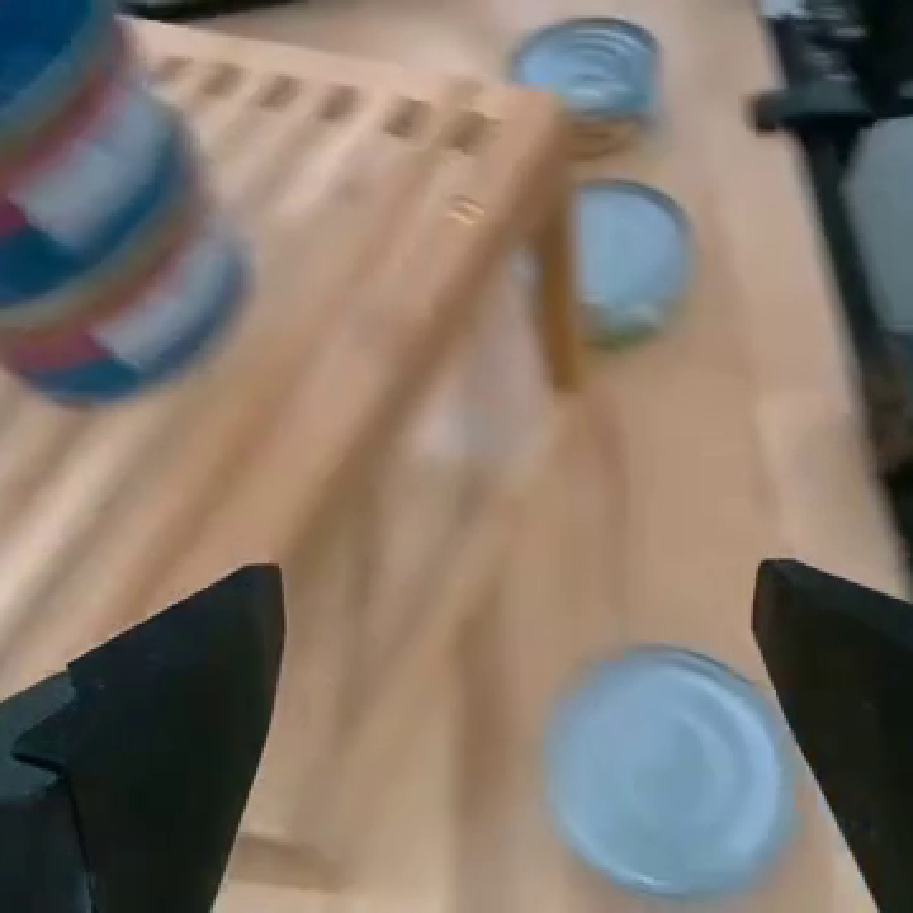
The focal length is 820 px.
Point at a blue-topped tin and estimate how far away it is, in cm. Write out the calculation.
Position in the image: (670, 767)
Edges: (546, 773), (795, 773)
Span in pixels = 795 - 546 = 249 px
True span ≈ 8.5 cm
Distance from the camera = focal length * true span / span in pixels = 820 * 8.5 / 249 = 28.0 cm
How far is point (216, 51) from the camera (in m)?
0.314
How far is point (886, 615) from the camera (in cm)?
8.5
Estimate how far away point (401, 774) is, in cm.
33.2
